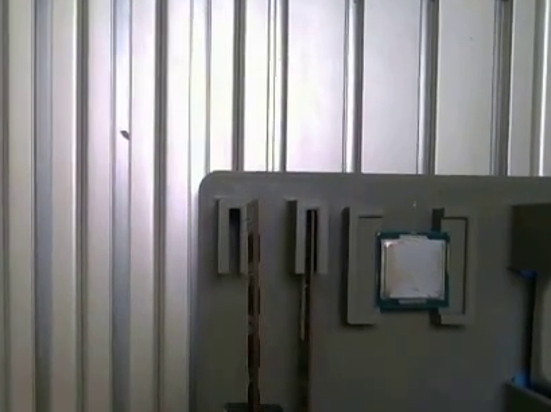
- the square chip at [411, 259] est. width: 0.034m.
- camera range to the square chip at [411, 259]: 0.258m.
